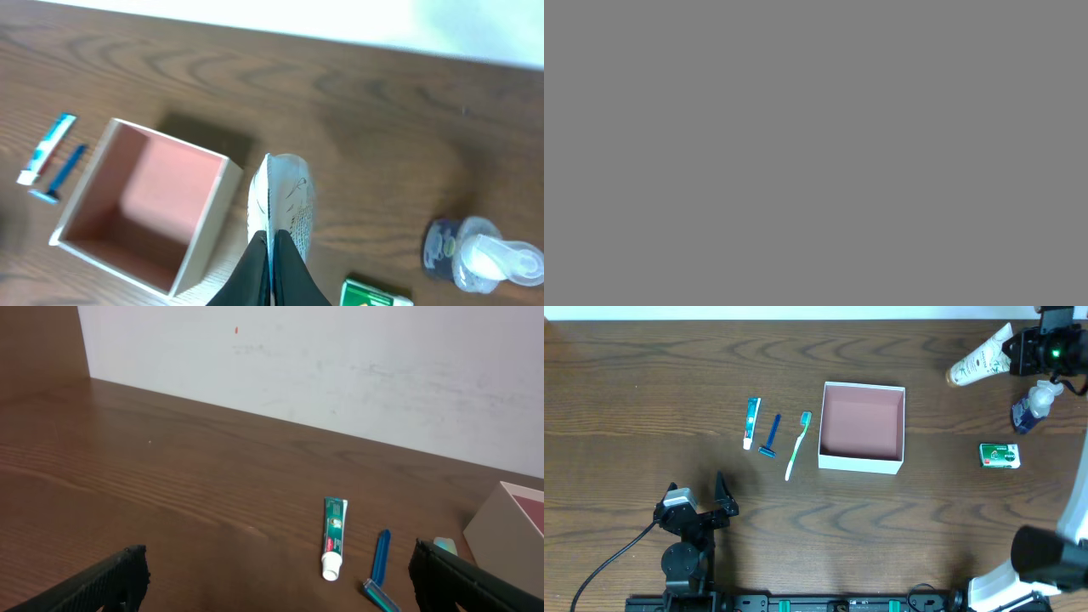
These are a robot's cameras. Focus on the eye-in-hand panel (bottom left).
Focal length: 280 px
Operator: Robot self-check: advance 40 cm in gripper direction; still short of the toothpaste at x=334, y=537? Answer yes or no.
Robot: no
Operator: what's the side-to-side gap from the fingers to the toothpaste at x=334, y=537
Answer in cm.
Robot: I need to move sideways to line up with the toothpaste at x=334, y=537, and the move is 6.8 cm to the right.
